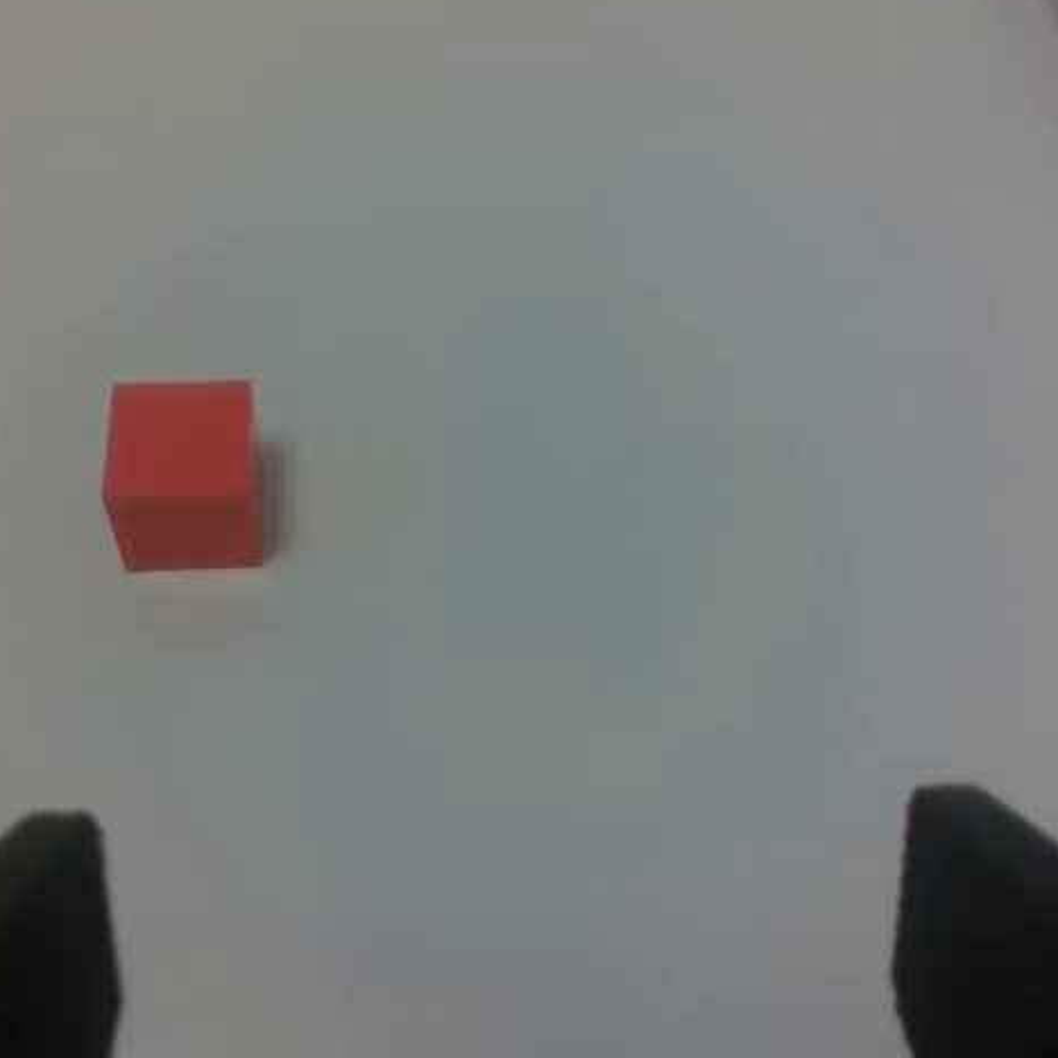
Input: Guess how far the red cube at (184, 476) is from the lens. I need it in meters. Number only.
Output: 0.380
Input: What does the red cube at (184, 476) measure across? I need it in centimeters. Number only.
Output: 4.2
